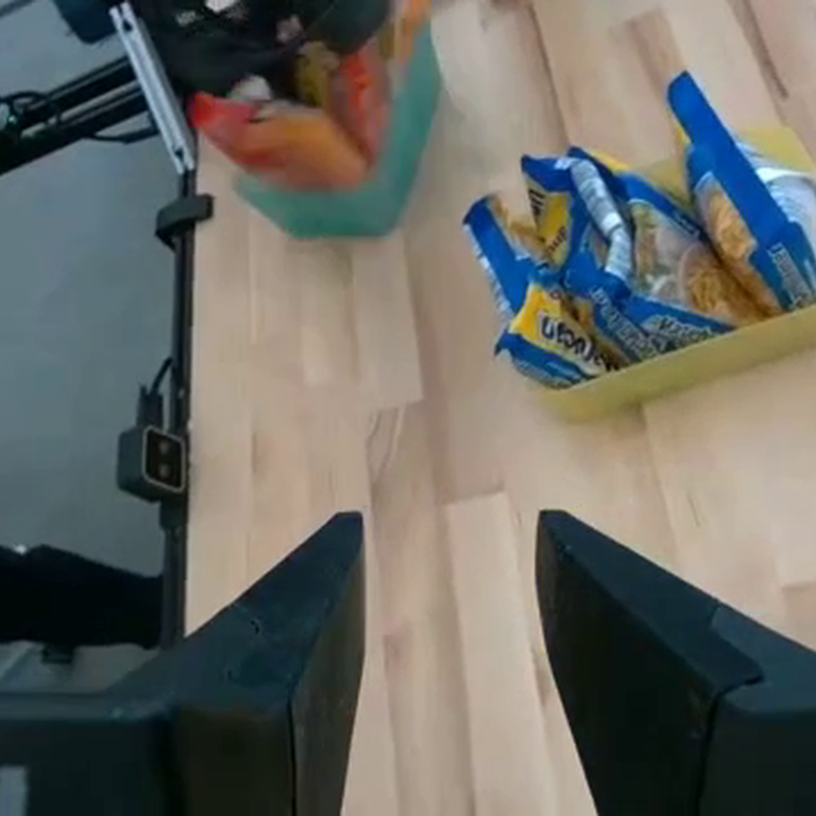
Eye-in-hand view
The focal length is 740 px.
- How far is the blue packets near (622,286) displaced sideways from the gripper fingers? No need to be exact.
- 11 cm right.
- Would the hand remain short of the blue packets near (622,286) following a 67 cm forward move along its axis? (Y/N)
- N.
